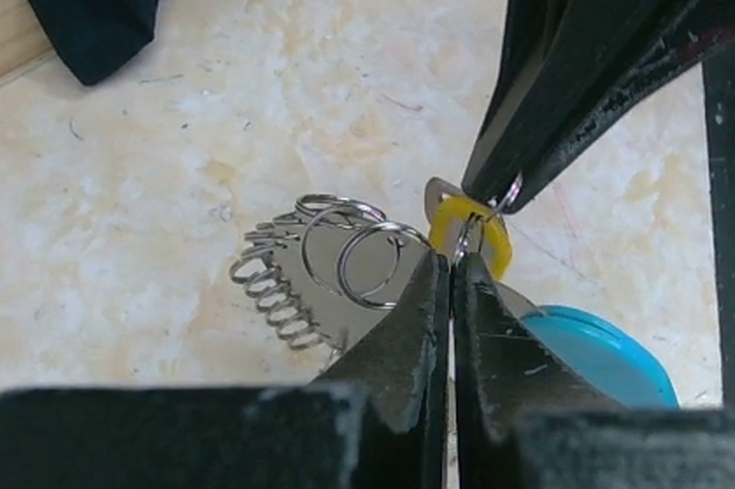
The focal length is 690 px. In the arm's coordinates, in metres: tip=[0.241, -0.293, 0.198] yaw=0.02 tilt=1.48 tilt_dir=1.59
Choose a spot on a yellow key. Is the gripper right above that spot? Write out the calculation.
Yellow key: pixel (455, 209)
Going straight down, the gripper lands at: (438, 467)
Offset right in the image ≈ -0.001 m
Offset up in the image ≈ 0.014 m
Image right, in the arm's axes = (cos(yaw), sin(yaw)) = (cos(0.02), sin(0.02)) = (1.000, 0.020)
Image up, in the arm's axes = (-sin(yaw), cos(yaw)) = (-0.020, 1.000)
Move = offset right × image right + offset up × image up = -0.001 × (1.000, 0.020) + 0.014 × (-0.020, 1.000) = (-0.001, 0.014) m
Goal = tip + move = (0.241, -0.293) + (-0.001, 0.014) = (0.240, -0.279) m
Distance to move = √((-0.001)² + 0.014²) = 0.014 m
Lined up (within 0.02 m)? 0.014 < 0.02, so yes
